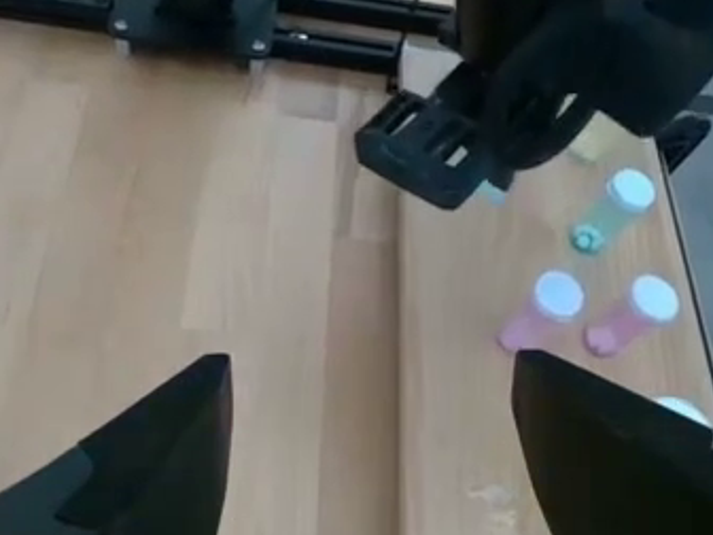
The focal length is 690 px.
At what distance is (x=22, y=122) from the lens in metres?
0.48

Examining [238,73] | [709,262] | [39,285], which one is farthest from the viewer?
[709,262]

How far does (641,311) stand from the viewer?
0.38m

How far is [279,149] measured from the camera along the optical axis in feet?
1.70

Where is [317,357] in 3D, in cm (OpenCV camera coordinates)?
(-2.6, 5.8, 44.0)

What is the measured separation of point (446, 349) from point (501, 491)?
8.5 centimetres

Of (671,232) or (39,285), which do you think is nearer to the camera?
(39,285)

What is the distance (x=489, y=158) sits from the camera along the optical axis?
0.28 metres

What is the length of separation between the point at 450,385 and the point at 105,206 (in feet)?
0.86

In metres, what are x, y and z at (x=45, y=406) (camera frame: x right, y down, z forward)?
(-0.183, 0.082, 0.392)

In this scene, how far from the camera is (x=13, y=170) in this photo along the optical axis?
464 millimetres

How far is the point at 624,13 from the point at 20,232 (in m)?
0.38

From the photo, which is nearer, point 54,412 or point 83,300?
point 54,412

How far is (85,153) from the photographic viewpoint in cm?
48.3

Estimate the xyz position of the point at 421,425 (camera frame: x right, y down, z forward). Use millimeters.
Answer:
(35, 88, 385)

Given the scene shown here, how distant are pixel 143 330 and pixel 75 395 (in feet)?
0.19

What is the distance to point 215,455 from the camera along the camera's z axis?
8.8 centimetres

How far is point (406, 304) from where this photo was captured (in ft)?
1.39

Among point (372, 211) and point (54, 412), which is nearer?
point (54, 412)

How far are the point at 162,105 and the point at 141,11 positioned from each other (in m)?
0.08

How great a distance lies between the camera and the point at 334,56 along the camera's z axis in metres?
0.56

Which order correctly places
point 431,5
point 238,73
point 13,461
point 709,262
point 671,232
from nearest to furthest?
point 13,461 → point 671,232 → point 238,73 → point 431,5 → point 709,262

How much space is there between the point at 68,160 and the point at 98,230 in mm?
64
